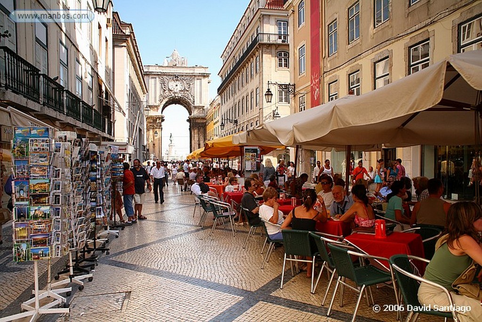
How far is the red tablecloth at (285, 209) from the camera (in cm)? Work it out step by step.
Endpoints: (278, 206), (295, 206)
Actual span ≈ 31.5 cm
Span in pixels = 295 - 278 = 17 px
Focal length ≈ 380 px
Depth = focal length * actual span / span in pixels = 380 * 31.5 / 17 = 704.1 cm
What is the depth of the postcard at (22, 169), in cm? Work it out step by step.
Endpoints: (21, 160), (21, 178)
Actual span ≈ 19.8 cm
Span in pixels = 178 - 160 = 18 px
Depth = focal length * actual span / span in pixels = 380 * 19.8 / 18 = 418.0 cm
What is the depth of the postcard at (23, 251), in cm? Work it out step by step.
Endpoints: (22, 243), (22, 262)
Actual span ≈ 20.8 cm
Span in pixels = 262 - 243 = 19 px
Depth = focal length * actual span / span in pixels = 380 * 20.8 / 19 = 416.0 cm
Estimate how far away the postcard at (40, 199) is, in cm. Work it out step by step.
Endpoints: (30, 200), (49, 199)
Actual span ≈ 21.3 cm
Span in pixels = sqrt((49 - 30)^2 + (200 - 199)^2) = 19 px
Depth = focal length * actual span / span in pixels = 380 * 21.3 / 19 = 426.0 cm
